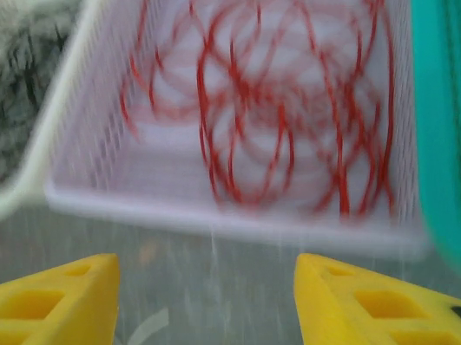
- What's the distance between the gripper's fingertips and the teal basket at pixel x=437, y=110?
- 144mm
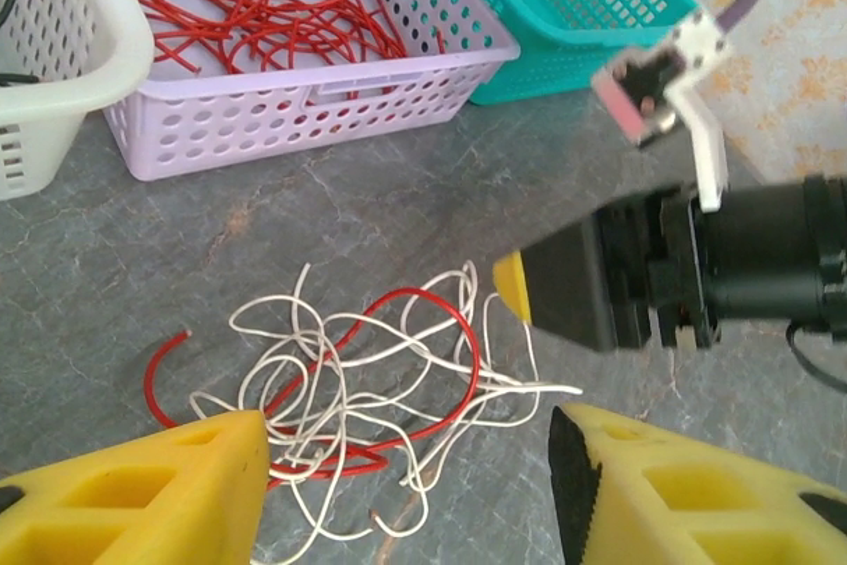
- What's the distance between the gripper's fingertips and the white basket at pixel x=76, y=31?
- 222mm
